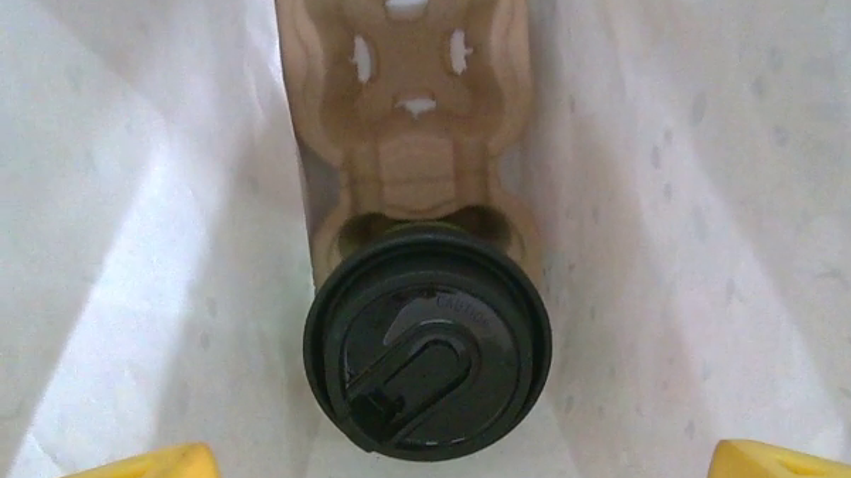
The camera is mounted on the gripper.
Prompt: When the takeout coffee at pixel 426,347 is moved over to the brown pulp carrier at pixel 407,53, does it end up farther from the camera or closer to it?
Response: farther

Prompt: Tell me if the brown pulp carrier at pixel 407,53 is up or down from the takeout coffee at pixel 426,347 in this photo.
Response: up

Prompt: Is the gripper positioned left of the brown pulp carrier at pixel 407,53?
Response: no

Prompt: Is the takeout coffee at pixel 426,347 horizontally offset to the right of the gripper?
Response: no

